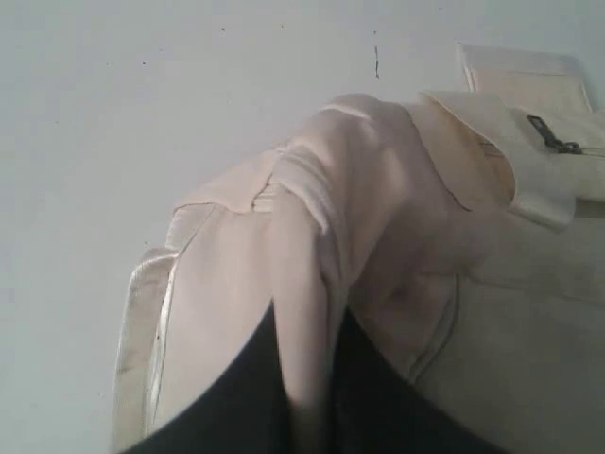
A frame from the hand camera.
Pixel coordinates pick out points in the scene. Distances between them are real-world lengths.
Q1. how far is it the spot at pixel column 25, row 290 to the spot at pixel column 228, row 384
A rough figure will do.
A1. 24 cm.

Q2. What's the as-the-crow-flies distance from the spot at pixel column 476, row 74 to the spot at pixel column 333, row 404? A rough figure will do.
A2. 36 cm.

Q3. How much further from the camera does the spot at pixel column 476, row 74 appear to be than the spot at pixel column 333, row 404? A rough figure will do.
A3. 30 cm.

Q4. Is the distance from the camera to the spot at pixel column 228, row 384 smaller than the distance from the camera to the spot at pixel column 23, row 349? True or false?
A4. True.

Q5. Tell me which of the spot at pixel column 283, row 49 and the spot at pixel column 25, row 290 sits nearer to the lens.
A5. The spot at pixel column 25, row 290.

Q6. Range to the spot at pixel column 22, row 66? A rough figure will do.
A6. 31 cm.

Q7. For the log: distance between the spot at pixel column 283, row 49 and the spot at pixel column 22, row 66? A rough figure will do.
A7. 18 cm.

